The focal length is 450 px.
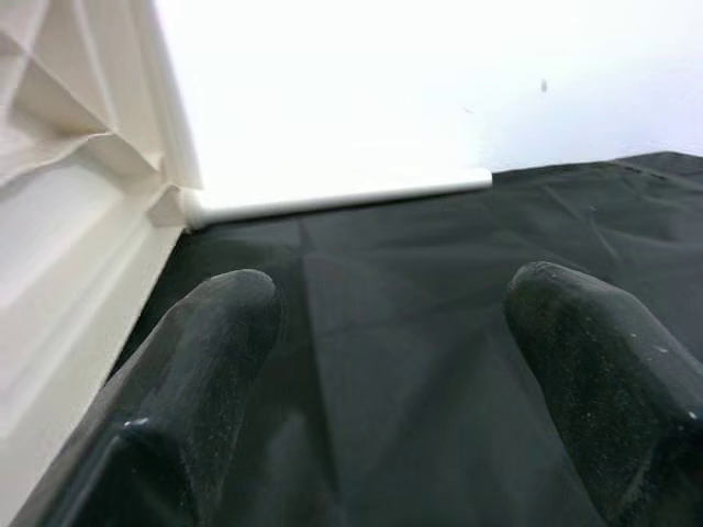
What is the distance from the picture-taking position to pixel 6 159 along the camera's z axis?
20.3 centimetres

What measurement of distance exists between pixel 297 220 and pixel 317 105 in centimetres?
14.6

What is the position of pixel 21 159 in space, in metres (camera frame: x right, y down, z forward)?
(-0.162, -0.049, 0.215)

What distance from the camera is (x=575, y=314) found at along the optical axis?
0.243ft

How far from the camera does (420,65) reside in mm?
564

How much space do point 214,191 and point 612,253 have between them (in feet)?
1.476

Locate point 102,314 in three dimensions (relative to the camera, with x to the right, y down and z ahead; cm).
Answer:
(-15.9, 3.3, 27.9)

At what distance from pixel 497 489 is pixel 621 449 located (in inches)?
6.46

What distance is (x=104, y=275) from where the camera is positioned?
0.953ft

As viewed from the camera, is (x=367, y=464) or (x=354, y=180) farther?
(x=354, y=180)

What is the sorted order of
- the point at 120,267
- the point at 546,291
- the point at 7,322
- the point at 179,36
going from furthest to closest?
the point at 179,36, the point at 120,267, the point at 7,322, the point at 546,291

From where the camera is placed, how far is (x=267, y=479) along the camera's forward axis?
21.7cm

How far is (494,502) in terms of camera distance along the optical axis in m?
0.199

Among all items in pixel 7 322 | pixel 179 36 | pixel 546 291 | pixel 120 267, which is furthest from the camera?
pixel 179 36

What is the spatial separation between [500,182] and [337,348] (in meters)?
0.422

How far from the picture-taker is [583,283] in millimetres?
78

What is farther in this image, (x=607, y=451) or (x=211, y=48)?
(x=211, y=48)

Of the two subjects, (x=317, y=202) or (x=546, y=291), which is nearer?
(x=546, y=291)

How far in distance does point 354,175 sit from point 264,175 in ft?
0.384

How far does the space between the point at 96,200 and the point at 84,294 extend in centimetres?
6.8

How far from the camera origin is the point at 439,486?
8.19 inches

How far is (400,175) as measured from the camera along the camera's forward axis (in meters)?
0.604

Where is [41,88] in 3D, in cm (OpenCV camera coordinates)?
(-17.3, -9.5, 24.4)
